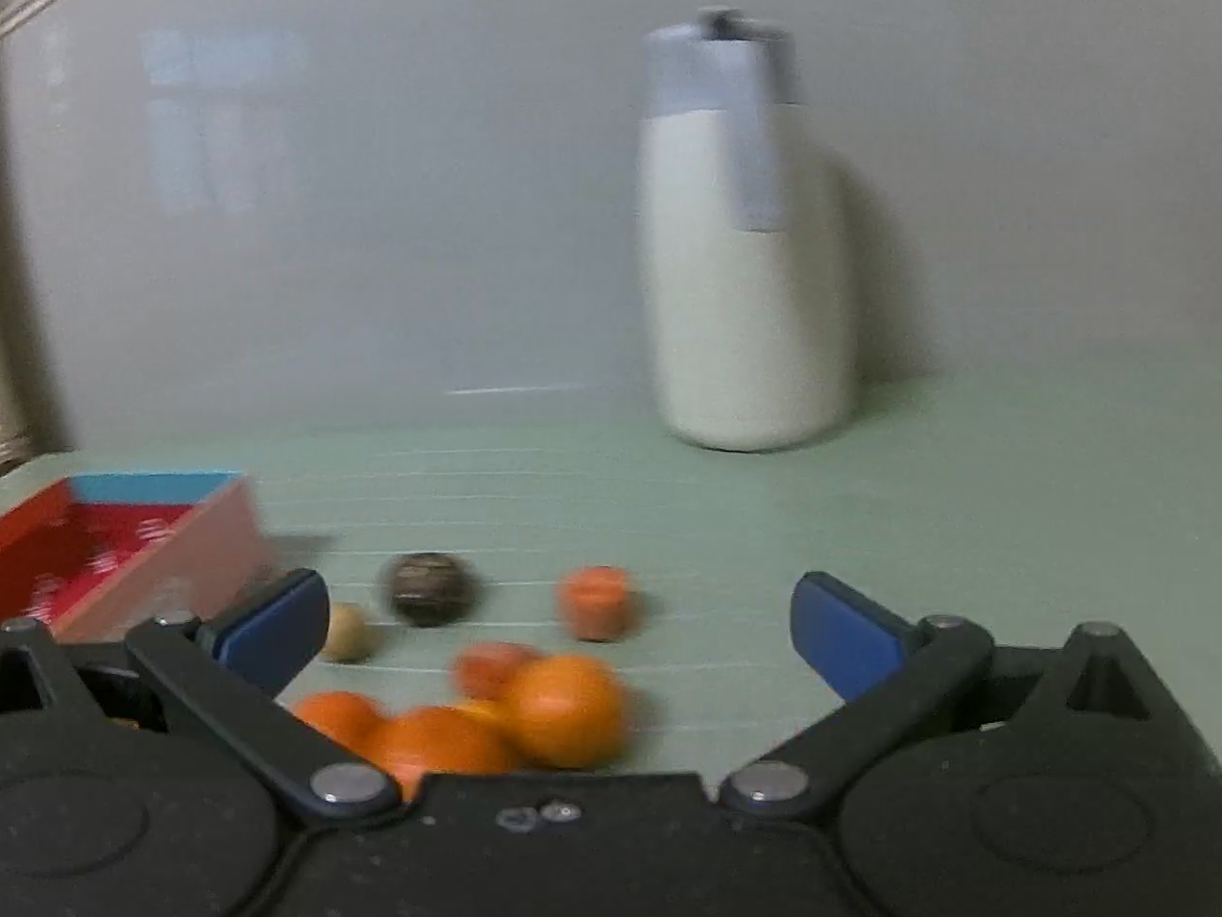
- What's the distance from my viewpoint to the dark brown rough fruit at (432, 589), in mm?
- 307 millimetres.
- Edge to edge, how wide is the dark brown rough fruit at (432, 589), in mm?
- 41 millimetres.
